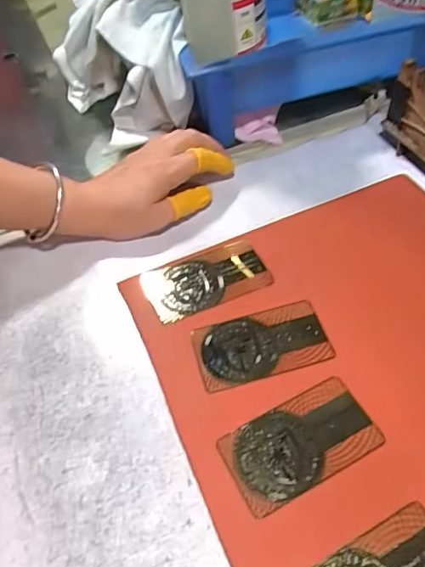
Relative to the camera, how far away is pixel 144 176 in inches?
15.68

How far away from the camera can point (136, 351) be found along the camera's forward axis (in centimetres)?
35.3

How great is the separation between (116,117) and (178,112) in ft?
0.28

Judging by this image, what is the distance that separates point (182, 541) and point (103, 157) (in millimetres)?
357

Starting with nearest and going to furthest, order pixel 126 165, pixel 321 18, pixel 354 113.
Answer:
1. pixel 126 165
2. pixel 354 113
3. pixel 321 18

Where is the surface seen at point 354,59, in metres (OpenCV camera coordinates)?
(0.131, -0.206, 0.459)

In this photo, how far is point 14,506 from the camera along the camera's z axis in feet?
0.97

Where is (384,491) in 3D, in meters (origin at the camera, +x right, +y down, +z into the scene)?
(0.092, 0.110, 0.277)

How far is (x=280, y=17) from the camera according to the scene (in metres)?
0.59

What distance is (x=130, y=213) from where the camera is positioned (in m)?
0.41

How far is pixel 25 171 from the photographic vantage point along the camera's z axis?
0.40 m

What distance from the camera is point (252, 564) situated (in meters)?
0.26

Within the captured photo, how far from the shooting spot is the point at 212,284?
37.5 centimetres

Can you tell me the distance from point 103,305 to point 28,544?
158mm

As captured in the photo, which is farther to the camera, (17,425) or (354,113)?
(354,113)

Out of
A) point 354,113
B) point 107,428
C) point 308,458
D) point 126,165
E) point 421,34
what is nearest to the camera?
point 308,458

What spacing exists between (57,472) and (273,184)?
28.6 centimetres

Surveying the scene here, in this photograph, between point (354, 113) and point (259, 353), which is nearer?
point (259, 353)

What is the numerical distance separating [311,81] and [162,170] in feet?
0.58

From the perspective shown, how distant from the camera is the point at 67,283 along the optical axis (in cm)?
40.3

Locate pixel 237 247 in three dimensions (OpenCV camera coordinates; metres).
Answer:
(0.020, -0.029, 0.402)

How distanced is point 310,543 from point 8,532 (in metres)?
0.16

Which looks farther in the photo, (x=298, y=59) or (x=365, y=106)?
(x=365, y=106)
